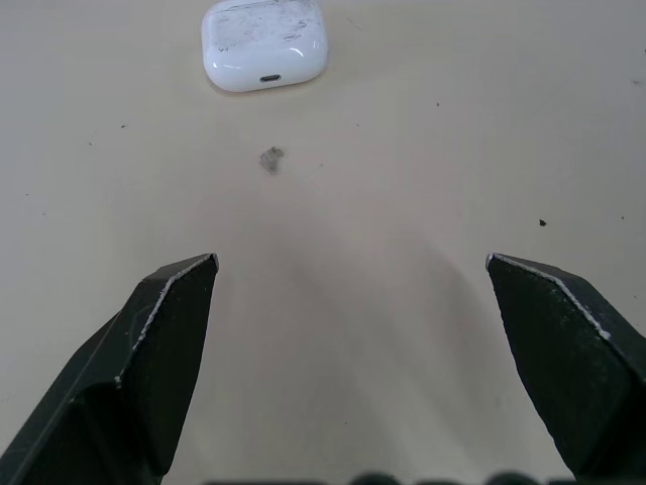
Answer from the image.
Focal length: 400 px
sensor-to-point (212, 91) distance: 0.163 m.
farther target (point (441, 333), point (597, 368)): Point (441, 333).
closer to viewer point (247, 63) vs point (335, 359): Point (335, 359).
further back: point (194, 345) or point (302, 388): Point (302, 388).
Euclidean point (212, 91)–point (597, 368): 0.158 m.
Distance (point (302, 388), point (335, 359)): 0.012 m.
